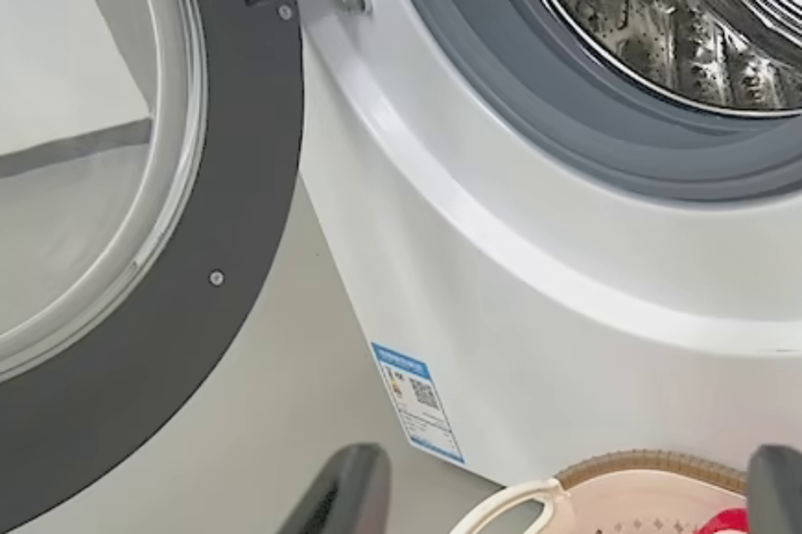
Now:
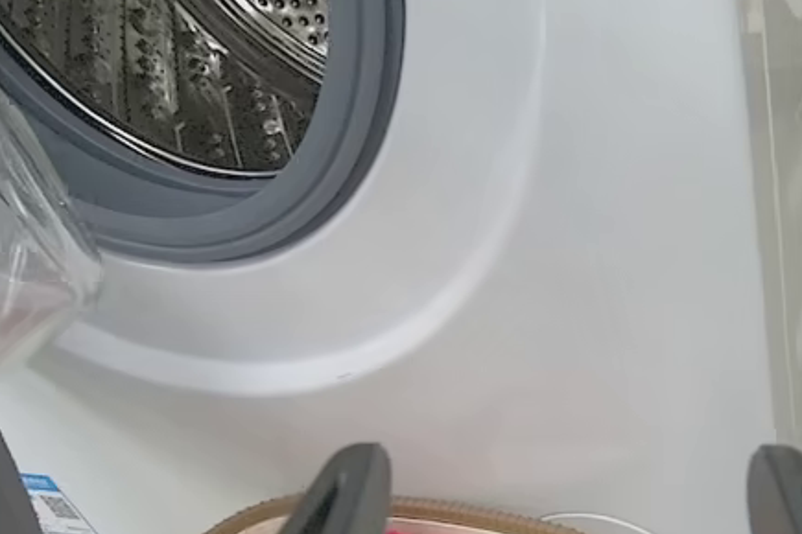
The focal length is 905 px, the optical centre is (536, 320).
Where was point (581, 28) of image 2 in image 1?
out of view
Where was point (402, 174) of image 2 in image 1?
out of view
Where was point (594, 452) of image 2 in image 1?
out of view
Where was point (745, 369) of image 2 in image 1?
out of view
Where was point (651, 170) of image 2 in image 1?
out of view
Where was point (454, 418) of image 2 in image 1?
out of view
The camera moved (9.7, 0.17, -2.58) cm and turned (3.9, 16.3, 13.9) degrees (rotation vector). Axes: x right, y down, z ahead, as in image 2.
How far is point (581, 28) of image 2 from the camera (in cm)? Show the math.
Match in image 1: out of view, so can't triangulate
Depth: about 33.3 cm
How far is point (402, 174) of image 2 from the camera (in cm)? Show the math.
Match in image 1: out of view, so can't triangulate
Depth: about 41.9 cm
